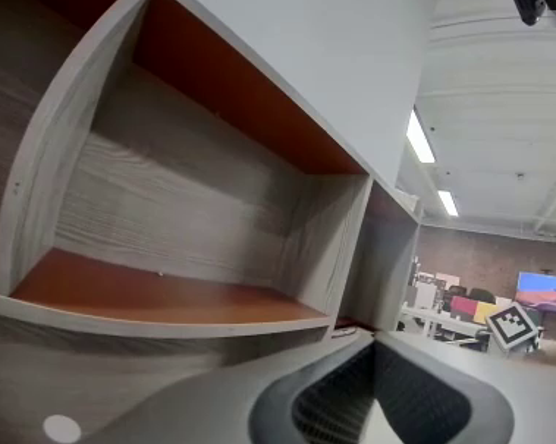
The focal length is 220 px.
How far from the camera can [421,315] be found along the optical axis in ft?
6.02

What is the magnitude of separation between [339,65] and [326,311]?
471 millimetres

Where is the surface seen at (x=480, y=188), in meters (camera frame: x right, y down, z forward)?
(3.249, -0.615, 2.595)

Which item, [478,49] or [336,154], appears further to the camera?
[478,49]

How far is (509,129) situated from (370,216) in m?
2.42

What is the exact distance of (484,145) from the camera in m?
1.76

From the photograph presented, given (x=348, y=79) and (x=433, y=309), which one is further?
(x=433, y=309)

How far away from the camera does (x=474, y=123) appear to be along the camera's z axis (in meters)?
1.59

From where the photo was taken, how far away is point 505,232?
2.96 metres

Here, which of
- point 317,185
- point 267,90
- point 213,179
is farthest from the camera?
point 317,185

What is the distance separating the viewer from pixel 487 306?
4.603 ft

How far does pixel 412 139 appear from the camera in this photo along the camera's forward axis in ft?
5.93

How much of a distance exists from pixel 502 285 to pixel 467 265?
2.921 ft

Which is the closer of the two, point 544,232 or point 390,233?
point 390,233

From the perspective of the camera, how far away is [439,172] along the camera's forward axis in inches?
109.51

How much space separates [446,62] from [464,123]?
0.84m

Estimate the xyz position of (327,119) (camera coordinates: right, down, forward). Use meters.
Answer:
(0.088, -0.204, 0.409)

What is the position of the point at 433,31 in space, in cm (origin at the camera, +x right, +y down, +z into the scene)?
(97.5, -143.4, 103.5)

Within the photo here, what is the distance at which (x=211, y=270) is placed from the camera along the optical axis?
31.0cm

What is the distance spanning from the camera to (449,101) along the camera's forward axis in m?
1.54

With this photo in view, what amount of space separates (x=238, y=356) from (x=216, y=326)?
204mm

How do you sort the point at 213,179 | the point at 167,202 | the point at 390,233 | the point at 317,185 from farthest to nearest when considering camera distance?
the point at 390,233, the point at 317,185, the point at 213,179, the point at 167,202

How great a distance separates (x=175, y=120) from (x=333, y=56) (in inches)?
13.27
